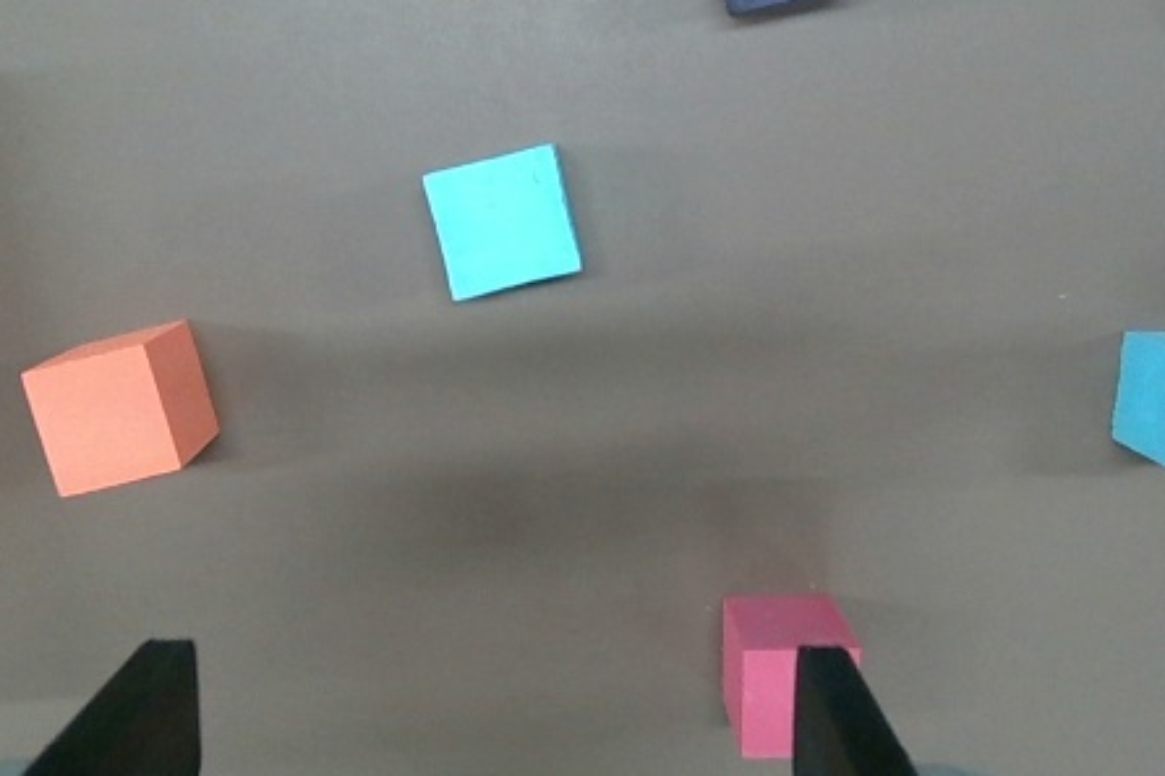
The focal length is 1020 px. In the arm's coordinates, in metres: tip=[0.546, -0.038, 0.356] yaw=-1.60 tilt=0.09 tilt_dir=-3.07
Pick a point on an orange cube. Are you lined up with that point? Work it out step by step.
Orange cube: at (121, 406)
Where the gripper would land: (537, 280)
Error right in the image ≈ -0.192 m
Error up in the image ≈ -0.042 m
Image right, in the arm's axes = (cos(yaw), sin(yaw)) = (cos(-1.60), sin(-1.60)) = (-0.029, -1.000)
Image up, in the arm's axes = (-sin(yaw), cos(yaw)) = (1.000, -0.029)
Move = error right · image right + error up · image up = -0.192 · (-0.029, -1.000) + (-0.042) · (1.000, -0.029) = (-0.036, 0.193) m
Goal = tip + move = (0.546, -0.038) + (-0.036, 0.193) = (0.510, 0.155) m
Length of the move = √((-0.036)² + 0.193²) = 0.196 m
Lined up (within 0.02 m)? 0.196 ≥ 0.02, so no
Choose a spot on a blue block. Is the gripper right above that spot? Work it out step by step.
Blue block: at (500, 220)
Where the gripper would land: (537, 280)
Error right in the image ≈ -0.015 m
Error up in the image ≈ 0.039 m
Image right, in the arm's axes = (cos(yaw), sin(yaw)) = (cos(-1.60), sin(-1.60)) = (-0.029, -1.000)
Image up, in the arm's axes = (-sin(yaw), cos(yaw)) = (1.000, -0.029)
Move = error right · image right + error up · image up = -0.015 · (-0.029, -1.000) + 0.039 · (1.000, -0.029) = (0.039, 0.014) m
Goal = tip + move = (0.546, -0.038) + (0.039, 0.014) = (0.585, -0.024) m
Length of the move = √(0.039² + 0.014²) = 0.041 m
Lined up (within 0.02 m)? 0.041 ≥ 0.02, so no
